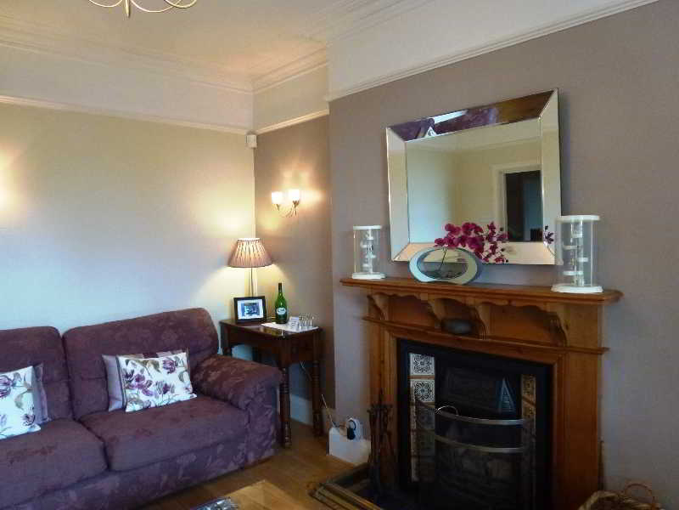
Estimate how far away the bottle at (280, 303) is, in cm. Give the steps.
Edge pixels: (281, 282), (281, 324)
True size ≈ 33.0 cm
Size in pixels = 324 − 282 = 42 px
Focal length ≈ 470 px
Distance = focal length × true size / size in pixels = 470 × 33.0 / 42 = 369.3 cm
